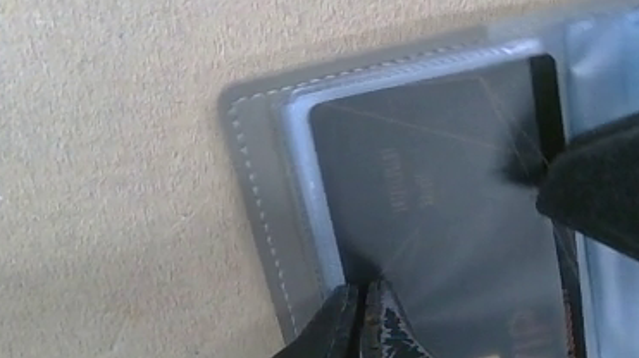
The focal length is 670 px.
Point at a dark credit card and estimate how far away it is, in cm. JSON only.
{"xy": [431, 162], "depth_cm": 14.8}
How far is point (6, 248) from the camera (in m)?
0.138
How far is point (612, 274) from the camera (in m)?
0.166
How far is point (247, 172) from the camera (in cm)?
14.6
